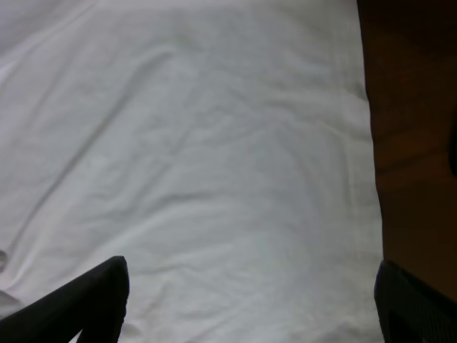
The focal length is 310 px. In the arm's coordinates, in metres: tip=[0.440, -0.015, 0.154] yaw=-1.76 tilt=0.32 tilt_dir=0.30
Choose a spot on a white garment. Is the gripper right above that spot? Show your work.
White garment: pixel (161, 137)
Going straight down, the gripper lands at: (283, 183)
Error right in the image ~ -0.106 m
Error up in the image ~ 0.036 m
Image right, in the arm's axes = (cos(yaw), sin(yaw)) = (cos(-1.76), sin(-1.76)) = (-0.188, -0.982)
Image up, in the arm's axes = (-sin(yaw), cos(yaw)) = (0.982, -0.188)
Move = error right * image right + error up * image up = -0.106 * (-0.188, -0.982) + 0.036 * (0.982, -0.188) = (0.055, 0.097) m
New position = tip + move = (0.440, -0.015) + (0.055, 0.097) = (0.495, 0.082) m
Length of the move = sqrt(0.055**2 + 0.097**2) = 0.112 m
Lined up (within 0.02 m)? 0.112 >= 0.02, so no
